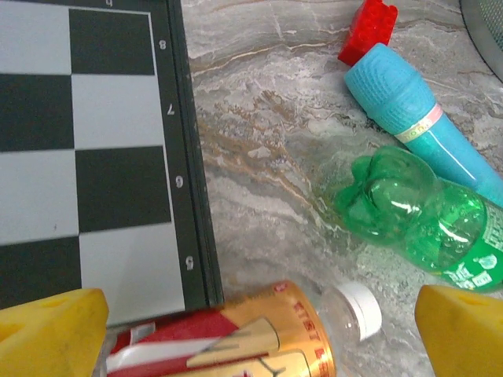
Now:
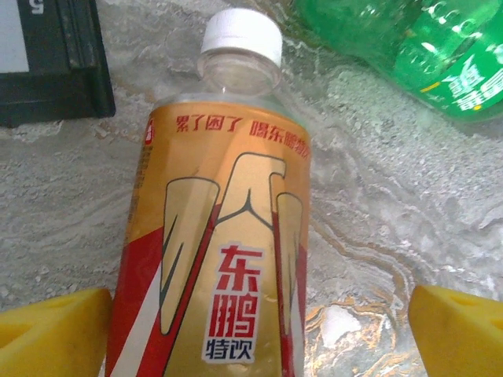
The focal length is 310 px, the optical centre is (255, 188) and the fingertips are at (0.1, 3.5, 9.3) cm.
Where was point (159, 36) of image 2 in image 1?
[239, 233]
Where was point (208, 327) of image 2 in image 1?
out of view
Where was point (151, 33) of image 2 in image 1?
[233, 231]
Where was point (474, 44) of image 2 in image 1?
[463, 256]
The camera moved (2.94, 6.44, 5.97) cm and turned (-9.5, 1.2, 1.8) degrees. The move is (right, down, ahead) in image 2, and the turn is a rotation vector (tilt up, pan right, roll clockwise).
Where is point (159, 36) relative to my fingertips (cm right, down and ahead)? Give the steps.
Match in image 1: (239, 233)
Lens distortion: small
Corrected for the turn = (239, 233) rotated by (9.5, -1.2, -1.8) degrees = (233, 182)
Parallax in y = 182 - 36 = 146 px
Pixels from centre = 182 - 188 = -6 px
Depth = (focal length * move down - pixels from centre * move ahead) / parallax = (310 * 6.44 - (-6) * 5.97) / 146 = (1996.4 - (-35.82)) / 146 = 2032.22 / 146 = 13.9 cm
Right of the camera = (x - centre x) * depth / focal length = (159 - 255) * 13.9 / 310 = -4.3 cm
Down from the camera = (y - centre y) * depth / focal length = (36 - 188) * 13.9 / 310 = -6.8 cm
From the fingertips = (right, down, depth) - fingertips = (-4.3, -6.8, 13.9) - (0.1, 3.5, 9.3) = (-4.4, -10.3, 4.6) cm
Is that point where the fingertips would close? no
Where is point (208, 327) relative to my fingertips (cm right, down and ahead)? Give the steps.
Match in image 1: out of view, so can't triangulate
Depth ~ 7.3 cm
Right of the camera = (x - centre x) * depth / focal length = (208 - 255) * 7.3 / 310 = -1.1 cm
Down from the camera = (y - centre y) * depth / focal length = (327 - 188) * 7.3 / 310 = 3.3 cm
From the fingertips = (right, down, depth) - fingertips = (-1.1, 3.3, 7.3) - (0.1, 3.5, 9.3) = (-1.2, -0.2, -2.0) cm
Is that point where the fingertips would close? maybe
